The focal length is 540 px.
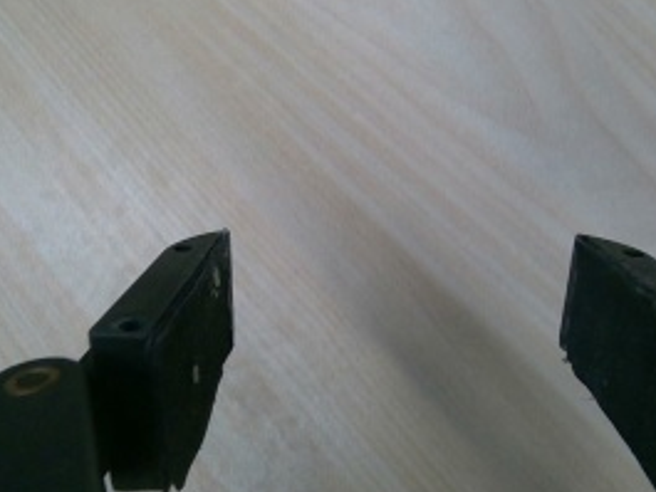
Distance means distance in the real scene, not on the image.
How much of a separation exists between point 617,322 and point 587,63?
0.094 metres

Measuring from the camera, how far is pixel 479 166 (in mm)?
148

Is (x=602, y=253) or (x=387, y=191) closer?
(x=602, y=253)

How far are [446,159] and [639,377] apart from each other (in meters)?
0.086

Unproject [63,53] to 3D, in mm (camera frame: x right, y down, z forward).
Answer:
(-83, -61, 170)

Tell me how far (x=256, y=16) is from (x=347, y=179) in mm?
58

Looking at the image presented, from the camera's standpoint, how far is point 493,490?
0.464 feet

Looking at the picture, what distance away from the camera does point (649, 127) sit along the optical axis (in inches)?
5.58

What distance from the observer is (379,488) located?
0.146 meters

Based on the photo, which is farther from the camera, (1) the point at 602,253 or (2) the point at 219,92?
(2) the point at 219,92

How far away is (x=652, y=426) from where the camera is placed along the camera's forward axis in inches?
2.91

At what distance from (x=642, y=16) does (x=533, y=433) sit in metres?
0.118

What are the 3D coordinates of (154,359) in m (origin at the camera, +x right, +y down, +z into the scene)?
(-0.021, 0.014, 0.066)

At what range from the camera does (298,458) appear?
5.91 inches

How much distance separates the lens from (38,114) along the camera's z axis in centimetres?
17.0

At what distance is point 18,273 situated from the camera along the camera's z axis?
0.167 m

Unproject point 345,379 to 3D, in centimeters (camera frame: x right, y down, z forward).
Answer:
(0.5, 3.7, 15.0)

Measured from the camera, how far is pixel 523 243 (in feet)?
0.475

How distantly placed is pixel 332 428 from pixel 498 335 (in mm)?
52

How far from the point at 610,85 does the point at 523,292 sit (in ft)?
0.205

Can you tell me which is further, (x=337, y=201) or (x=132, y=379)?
(x=337, y=201)
